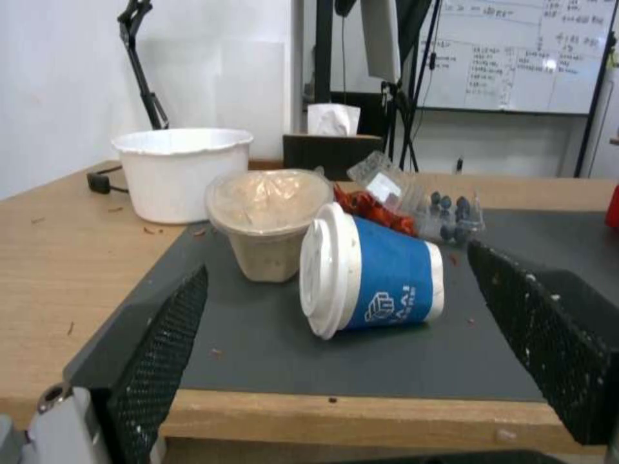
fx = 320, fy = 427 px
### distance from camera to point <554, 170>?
284.8 cm.

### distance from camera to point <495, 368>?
25.4 cm.

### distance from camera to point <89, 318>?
30.0 cm.

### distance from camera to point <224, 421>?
22.0 cm.

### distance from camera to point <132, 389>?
7.4 cm.

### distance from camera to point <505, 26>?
230.3 cm.

